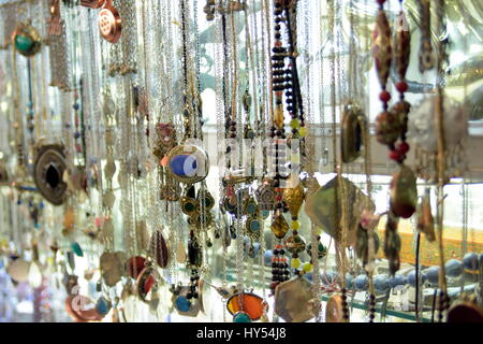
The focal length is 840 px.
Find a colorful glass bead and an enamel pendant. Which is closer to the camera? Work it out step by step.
Colorful glass bead: pixel (388, 128), depth: about 42.8 cm
Enamel pendant: pixel (50, 173), depth: about 64.4 cm
Compare the depths: 42.8 < 64.4
Answer: colorful glass bead
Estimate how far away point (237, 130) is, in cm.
60.3
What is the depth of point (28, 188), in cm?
70.3
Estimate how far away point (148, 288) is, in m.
0.621
